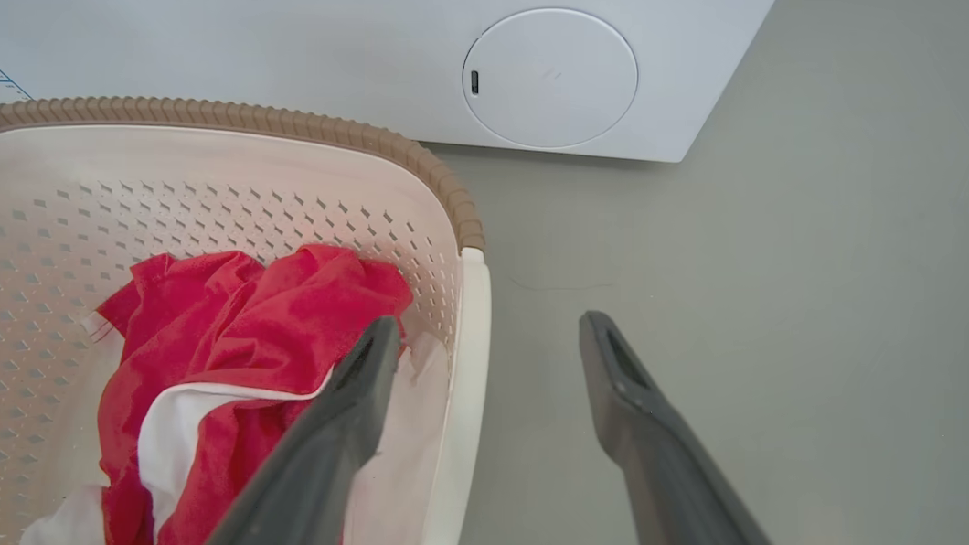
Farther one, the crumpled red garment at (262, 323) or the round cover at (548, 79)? The round cover, I'd say.
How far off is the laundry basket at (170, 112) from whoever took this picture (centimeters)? 21.2 centimeters, roughly.
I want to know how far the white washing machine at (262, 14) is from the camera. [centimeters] Approximately 29.6 centimeters.
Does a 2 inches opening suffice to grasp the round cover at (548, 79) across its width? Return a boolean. false
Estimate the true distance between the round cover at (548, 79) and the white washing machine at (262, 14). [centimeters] It's about 19.9 centimeters.
